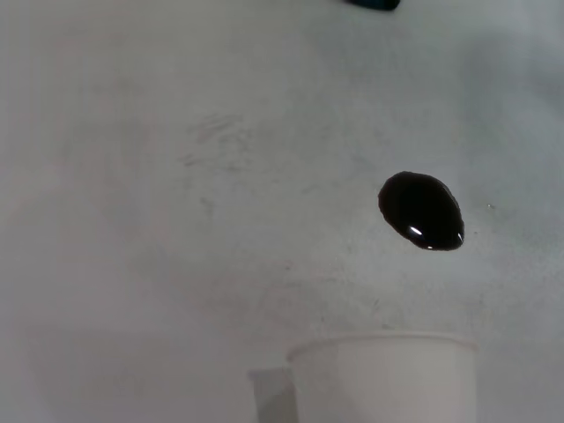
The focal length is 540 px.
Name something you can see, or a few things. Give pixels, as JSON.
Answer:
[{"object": "rag", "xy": [370, 4]}]

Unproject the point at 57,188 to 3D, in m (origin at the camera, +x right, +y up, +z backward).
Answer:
(-0.116, 0.014, -0.287)

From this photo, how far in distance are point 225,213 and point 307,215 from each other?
4.5 centimetres

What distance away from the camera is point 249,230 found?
0.934ft

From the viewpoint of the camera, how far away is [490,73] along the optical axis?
1.198ft

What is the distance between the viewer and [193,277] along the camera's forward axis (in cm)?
26.6

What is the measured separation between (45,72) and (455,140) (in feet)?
0.83

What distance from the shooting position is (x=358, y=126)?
331 millimetres

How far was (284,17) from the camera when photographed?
0.38 m

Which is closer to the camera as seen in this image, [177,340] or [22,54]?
[177,340]

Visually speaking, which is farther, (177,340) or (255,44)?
(255,44)

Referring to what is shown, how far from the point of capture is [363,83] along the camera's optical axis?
0.35 m

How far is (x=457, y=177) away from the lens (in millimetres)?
314

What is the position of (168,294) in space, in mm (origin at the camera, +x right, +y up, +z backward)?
(-52, -39, -259)

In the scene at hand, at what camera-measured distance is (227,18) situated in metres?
0.37

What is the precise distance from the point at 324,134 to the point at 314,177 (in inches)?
1.34

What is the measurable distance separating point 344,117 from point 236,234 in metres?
0.11
